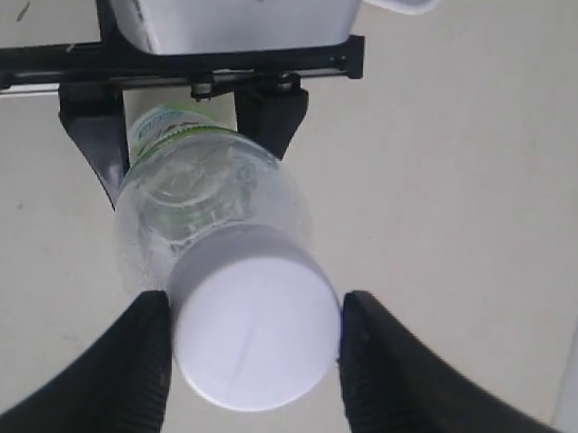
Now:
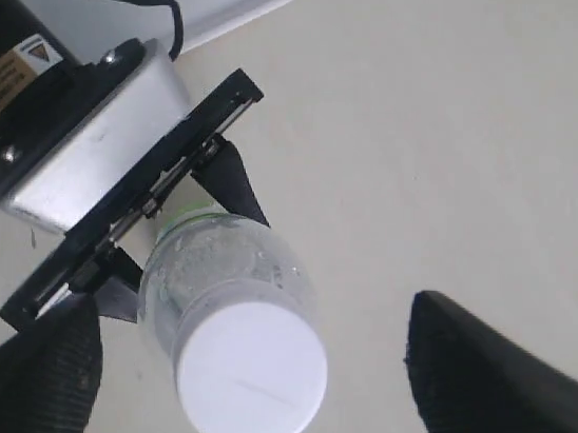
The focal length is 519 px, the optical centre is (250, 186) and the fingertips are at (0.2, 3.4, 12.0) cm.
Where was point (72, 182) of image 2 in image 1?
[194, 14]
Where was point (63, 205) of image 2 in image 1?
[167, 28]
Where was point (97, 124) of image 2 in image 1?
out of view
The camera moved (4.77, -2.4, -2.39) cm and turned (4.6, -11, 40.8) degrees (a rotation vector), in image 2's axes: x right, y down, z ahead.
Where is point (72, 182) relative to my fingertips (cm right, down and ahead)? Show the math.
Match in image 1: (194, 14)
Lens distortion: small
Without the rotation = (194, 14) rotated by (-4.6, 11, -40.8) degrees = (205, 100)
Parallax in x = 205 - 72 = 133 px
Pixels from centre = 205 - 250 = -45 px
Depth = (focal length × move right - pixels from centre × move ahead) / parallax = (519 × 4.77 - (-45) × (-2.39)) / 133 = (2475.63 - 107.55) / 133 = 2368.08 / 133 = 17.8 cm
Right of the camera = (x - centre x) × depth / focal length = (72 - 250) × 17.8 / 519 = -6.1 cm
Down from the camera = (y - centre y) × depth / focal length = (182 - 186) × 17.8 / 519 = -0.1 cm
Offset = (right, down, depth) - fingertips = (-6.1, -0.1, 17.8) - (0.2, 3.4, 12.0) = (-6.3, -3.5, 5.8) cm
Between the fingers? no
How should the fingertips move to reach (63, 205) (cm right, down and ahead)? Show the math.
Match in image 1: (167, 28)
Lens distortion: small
Without the rotation = (167, 28) rotated by (-4.6, 11, -40.8) degrees = (195, 128)
Parallax in x = 195 - 63 = 132 px
Pixels from centre = 195 - 250 = -55 px
Depth = (focal length × move right - pixels from centre × move ahead) / parallax = (519 × 4.77 - (-55) × (-2.39)) / 132 = (2475.63 - 131.45) / 132 = 2344.18 / 132 = 17.8 cm
Right of the camera = (x - centre x) × depth / focal length = (63 - 250) × 17.8 / 519 = -6.4 cm
Down from the camera = (y - centre y) × depth / focal length = (205 - 186) × 17.8 / 519 = 0.7 cm
Offset = (right, down, depth) - fingertips = (-6.4, 0.7, 17.8) - (0.2, 3.4, 12.0) = (-6.6, -2.7, 5.8) cm
Between the fingers? no
